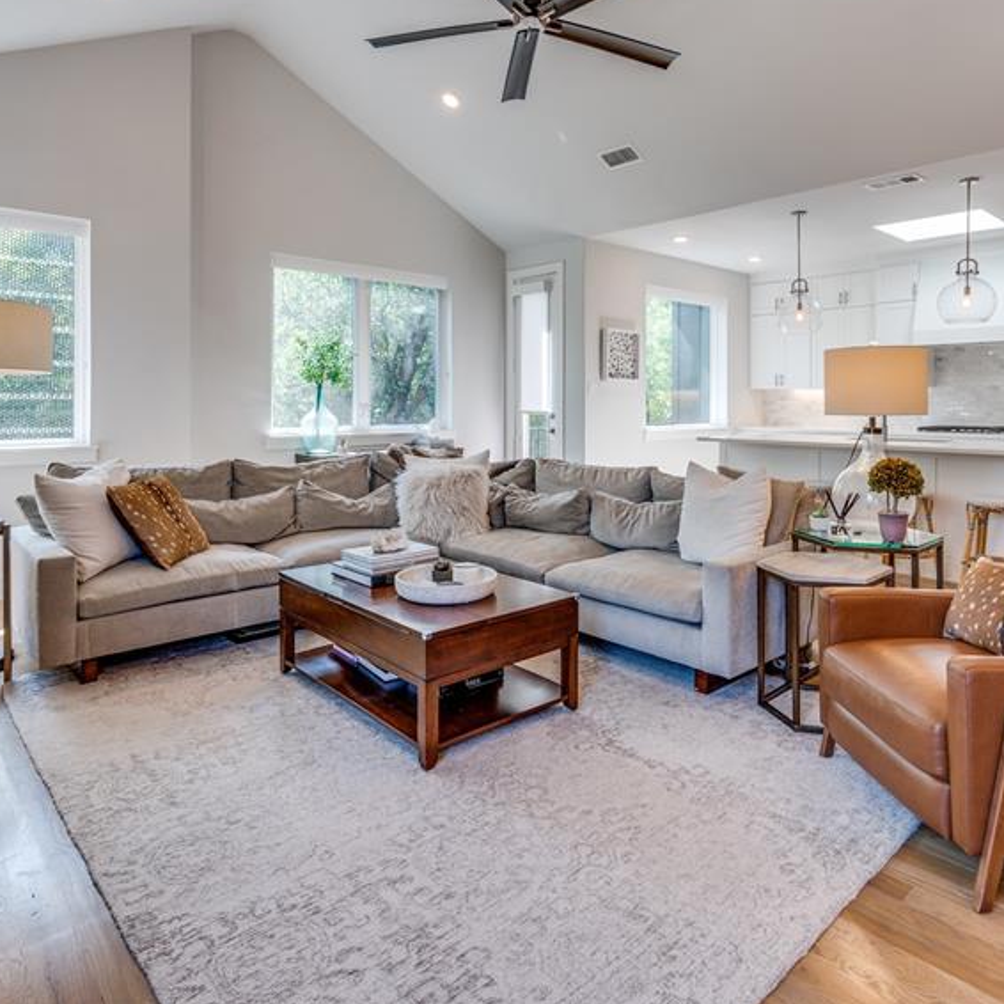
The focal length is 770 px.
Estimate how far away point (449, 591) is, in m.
2.84
